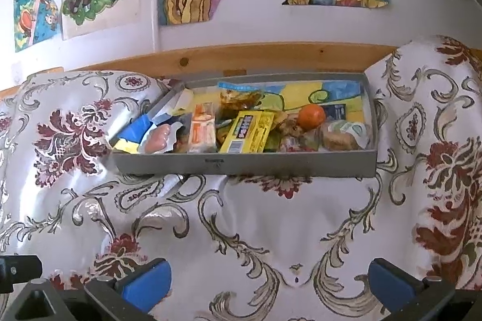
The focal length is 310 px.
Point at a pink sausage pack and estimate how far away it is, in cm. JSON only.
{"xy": [158, 139], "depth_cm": 42.1}
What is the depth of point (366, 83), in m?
0.455
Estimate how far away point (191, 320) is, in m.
0.228
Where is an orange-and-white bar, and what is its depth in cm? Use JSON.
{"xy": [200, 128], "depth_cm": 40.7}
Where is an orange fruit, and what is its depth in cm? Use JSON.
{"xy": [311, 116], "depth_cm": 37.9}
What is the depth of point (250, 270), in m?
0.282
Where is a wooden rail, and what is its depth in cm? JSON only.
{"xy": [266, 54], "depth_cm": 57.0}
